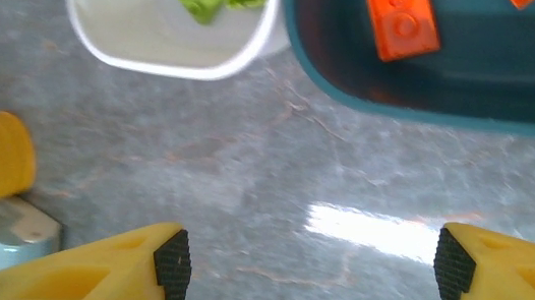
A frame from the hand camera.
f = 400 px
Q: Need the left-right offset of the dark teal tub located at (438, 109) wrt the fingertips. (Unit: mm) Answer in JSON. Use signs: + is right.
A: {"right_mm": 53}
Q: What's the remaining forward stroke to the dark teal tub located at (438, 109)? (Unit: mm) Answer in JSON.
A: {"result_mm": 77}
